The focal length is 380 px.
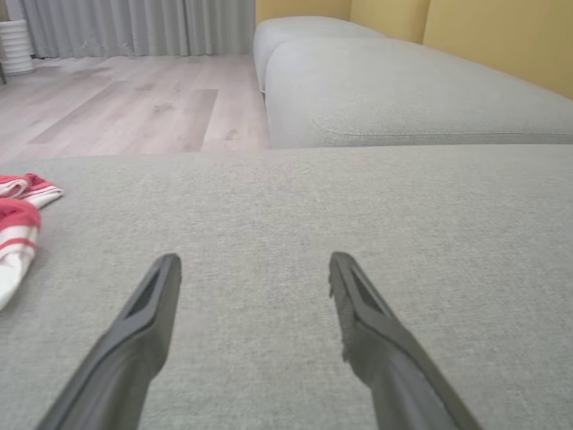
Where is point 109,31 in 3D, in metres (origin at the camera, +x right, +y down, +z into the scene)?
(-1.573, -1.632, 3.253)

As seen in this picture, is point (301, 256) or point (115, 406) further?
point (301, 256)

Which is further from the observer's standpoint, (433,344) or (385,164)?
(385,164)

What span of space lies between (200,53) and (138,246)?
141.22 inches

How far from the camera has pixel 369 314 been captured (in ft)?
0.282

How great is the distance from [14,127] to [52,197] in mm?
1733

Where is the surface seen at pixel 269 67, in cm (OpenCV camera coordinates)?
(-6.4, -54.6, 141.8)

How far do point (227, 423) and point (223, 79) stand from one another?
2.589m

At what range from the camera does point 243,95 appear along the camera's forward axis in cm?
214.3

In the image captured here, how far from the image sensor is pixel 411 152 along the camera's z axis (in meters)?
0.410

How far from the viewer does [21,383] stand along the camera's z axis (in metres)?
0.155

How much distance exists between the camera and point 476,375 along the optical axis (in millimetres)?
171

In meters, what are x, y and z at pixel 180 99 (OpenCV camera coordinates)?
(-0.587, -0.644, 2.072)

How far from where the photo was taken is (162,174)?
0.350 metres

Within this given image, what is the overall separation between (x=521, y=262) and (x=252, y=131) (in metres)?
1.447

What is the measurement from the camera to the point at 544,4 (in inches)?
36.06

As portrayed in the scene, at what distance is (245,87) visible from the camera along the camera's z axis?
2.314 m

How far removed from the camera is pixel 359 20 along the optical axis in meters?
2.321

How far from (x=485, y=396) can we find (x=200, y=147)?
138.3 centimetres

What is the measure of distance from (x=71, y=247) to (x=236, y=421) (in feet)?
0.547

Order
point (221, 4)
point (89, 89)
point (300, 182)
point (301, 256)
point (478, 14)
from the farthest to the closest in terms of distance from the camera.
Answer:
point (221, 4) > point (89, 89) > point (478, 14) > point (300, 182) > point (301, 256)

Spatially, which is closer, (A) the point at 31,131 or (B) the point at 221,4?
(A) the point at 31,131

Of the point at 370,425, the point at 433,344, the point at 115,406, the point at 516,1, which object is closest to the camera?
the point at 115,406
